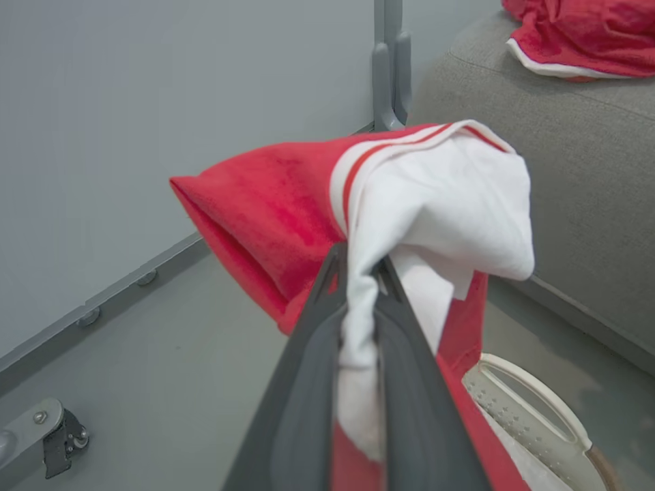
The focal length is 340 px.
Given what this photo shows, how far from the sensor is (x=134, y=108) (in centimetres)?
40.6

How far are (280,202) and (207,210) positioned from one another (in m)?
0.025

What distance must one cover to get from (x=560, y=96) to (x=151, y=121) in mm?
468

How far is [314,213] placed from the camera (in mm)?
118

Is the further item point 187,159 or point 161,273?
point 161,273

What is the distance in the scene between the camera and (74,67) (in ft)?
1.129

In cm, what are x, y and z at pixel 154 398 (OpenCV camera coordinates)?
(-24.3, 21.6, 48.0)

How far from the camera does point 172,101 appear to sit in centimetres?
43.1

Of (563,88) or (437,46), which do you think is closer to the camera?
(563,88)

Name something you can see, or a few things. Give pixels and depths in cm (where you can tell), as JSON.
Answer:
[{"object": "grey upright post", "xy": [387, 67], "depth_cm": 64.6}, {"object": "white cloth", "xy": [443, 204]}]

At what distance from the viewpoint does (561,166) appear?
30.1cm

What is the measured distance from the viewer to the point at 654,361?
1.120 feet

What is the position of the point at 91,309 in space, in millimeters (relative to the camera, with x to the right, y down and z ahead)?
(-356, 96, 514)

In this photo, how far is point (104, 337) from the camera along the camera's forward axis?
549mm

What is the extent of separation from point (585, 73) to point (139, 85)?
47.5cm

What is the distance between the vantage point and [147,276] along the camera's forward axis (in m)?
0.603

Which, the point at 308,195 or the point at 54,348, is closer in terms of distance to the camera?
the point at 308,195

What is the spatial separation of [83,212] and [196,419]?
1.014ft
